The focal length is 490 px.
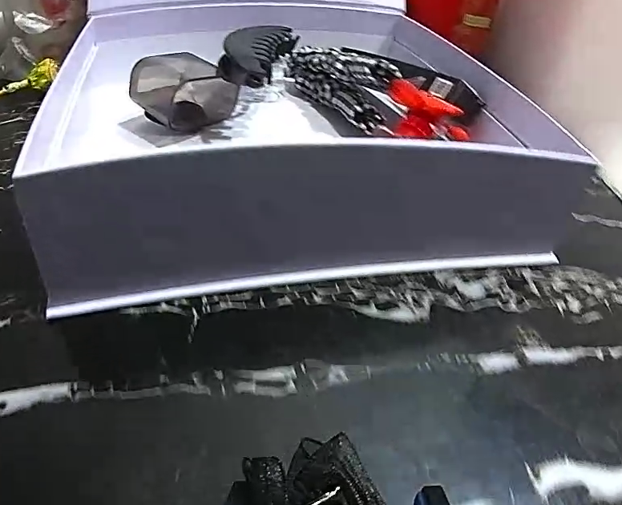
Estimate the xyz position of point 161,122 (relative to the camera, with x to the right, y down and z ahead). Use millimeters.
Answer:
(-79, -73, 252)

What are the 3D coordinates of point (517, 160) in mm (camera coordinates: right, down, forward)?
(77, -38, 175)

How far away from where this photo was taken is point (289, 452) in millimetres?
133

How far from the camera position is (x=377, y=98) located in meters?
0.267

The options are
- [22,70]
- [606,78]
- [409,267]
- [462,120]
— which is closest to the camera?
[409,267]

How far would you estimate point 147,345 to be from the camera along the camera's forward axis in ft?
0.516

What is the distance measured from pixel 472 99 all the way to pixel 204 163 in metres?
0.173

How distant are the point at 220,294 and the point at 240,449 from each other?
0.207ft

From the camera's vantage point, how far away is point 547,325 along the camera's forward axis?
0.187 m

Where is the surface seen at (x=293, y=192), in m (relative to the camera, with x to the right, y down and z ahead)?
(-0.006, -0.020, 0.162)

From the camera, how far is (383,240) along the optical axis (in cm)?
18.7

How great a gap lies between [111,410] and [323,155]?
102mm

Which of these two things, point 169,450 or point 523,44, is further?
point 523,44

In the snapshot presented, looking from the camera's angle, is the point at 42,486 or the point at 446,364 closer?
the point at 42,486

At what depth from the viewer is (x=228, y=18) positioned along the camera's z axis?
0.317 metres

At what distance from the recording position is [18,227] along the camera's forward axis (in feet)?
0.658

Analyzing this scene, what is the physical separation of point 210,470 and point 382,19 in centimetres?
33.4

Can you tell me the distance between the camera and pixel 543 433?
14.6cm

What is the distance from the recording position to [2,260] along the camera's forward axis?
0.601 ft

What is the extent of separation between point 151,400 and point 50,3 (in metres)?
0.316

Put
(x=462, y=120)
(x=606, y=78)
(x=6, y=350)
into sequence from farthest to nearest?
1. (x=606, y=78)
2. (x=462, y=120)
3. (x=6, y=350)

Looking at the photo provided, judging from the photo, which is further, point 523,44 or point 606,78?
point 523,44

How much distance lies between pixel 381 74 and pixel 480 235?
114 mm
